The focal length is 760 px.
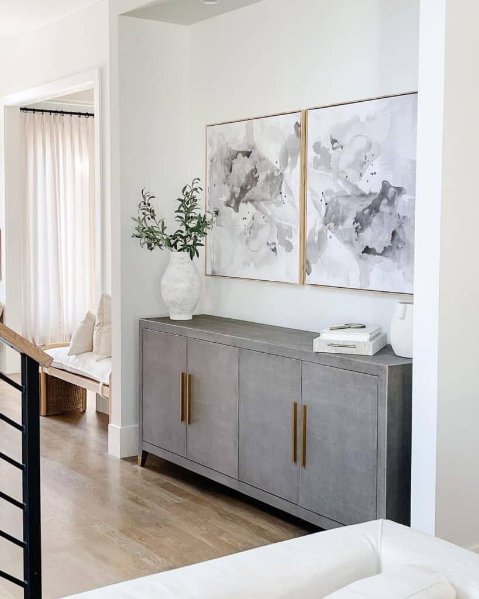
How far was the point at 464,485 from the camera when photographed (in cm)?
286

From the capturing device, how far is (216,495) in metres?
3.92

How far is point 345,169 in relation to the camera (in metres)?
3.60

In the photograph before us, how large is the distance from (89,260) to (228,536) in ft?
15.2

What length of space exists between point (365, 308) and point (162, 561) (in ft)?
4.79

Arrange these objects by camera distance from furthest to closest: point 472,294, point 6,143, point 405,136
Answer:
point 6,143 > point 405,136 > point 472,294

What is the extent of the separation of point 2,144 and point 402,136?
4359 mm

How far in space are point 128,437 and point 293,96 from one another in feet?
7.16

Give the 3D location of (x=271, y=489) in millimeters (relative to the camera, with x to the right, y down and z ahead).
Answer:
(145, 871, 3484)

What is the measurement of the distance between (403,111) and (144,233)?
65.4 inches

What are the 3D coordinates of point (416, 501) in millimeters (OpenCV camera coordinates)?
(658, 748, 2828)

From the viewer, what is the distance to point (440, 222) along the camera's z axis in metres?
2.69

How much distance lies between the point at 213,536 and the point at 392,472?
901 millimetres

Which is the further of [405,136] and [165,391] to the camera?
[165,391]

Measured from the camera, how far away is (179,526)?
3469 millimetres

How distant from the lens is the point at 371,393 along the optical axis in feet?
9.66

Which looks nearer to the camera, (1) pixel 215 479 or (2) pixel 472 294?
(2) pixel 472 294

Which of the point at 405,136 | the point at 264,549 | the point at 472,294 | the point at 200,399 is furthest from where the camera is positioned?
the point at 200,399

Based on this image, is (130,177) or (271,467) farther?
(130,177)

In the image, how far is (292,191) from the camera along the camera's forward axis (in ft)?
12.9

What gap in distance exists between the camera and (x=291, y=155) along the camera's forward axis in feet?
12.8

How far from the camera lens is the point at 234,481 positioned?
3.71 meters

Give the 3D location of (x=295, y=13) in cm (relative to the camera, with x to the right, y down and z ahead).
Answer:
(29, -146, 388)
